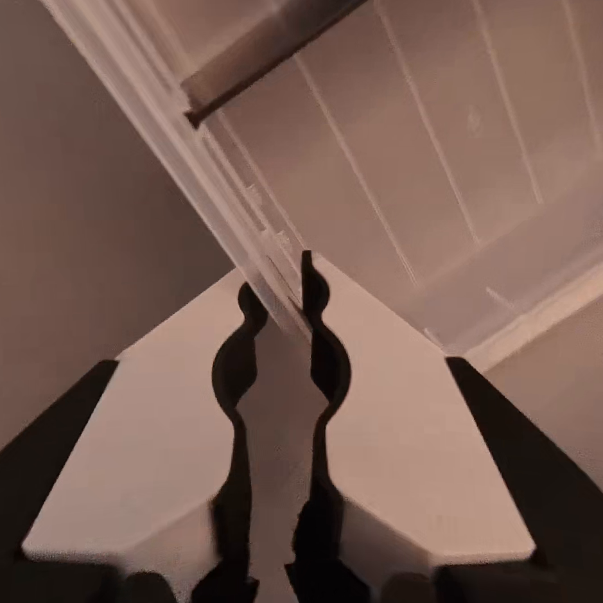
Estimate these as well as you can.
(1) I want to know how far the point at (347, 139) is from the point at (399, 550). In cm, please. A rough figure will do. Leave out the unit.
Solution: 17
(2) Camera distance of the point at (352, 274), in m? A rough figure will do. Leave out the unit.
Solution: 0.23
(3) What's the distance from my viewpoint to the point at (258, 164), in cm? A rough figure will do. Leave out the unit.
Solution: 20
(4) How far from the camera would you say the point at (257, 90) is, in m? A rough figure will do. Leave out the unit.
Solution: 0.19
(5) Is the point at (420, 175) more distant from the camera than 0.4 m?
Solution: Nope
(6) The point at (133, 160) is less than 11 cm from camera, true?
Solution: Nope
